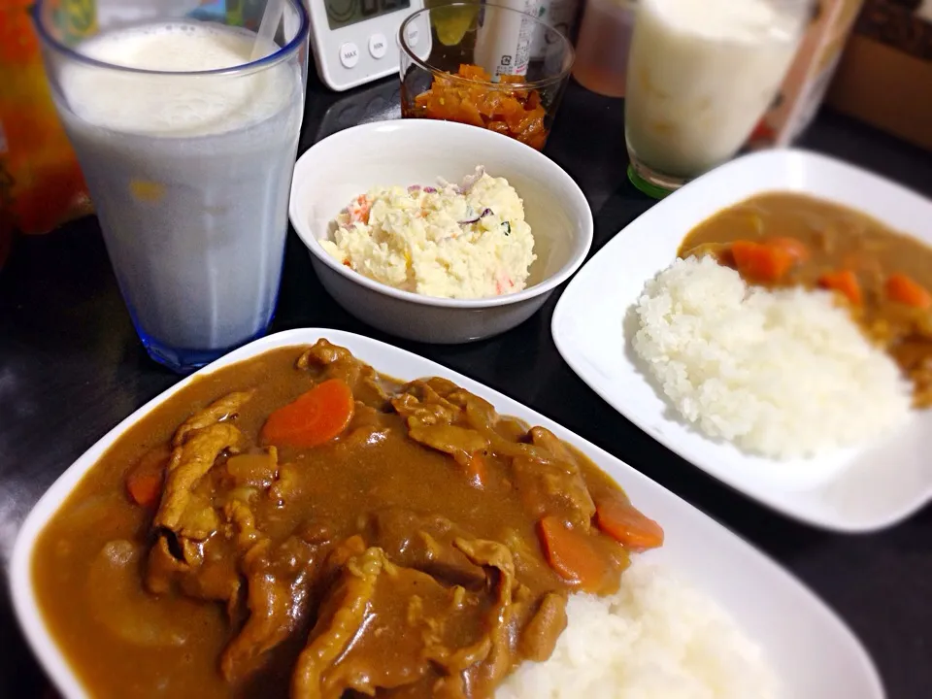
<question>What is the longest measurement of the white lassi drink at (186,177)?</question>
<answer>0.117 meters</answer>
<question>What is the longest measurement of the sliced carrot in curry at (312,416)?</question>
<answer>0.037 meters</answer>
<question>How far does the camera sit from the white lassi drink at (186,177)?</question>
<answer>0.336 meters</answer>
<question>Measure how far the white ceramic bowl at (422,166) and the orange pickled relish at (485,104) are from each other.</question>
<answer>0.051 meters</answer>
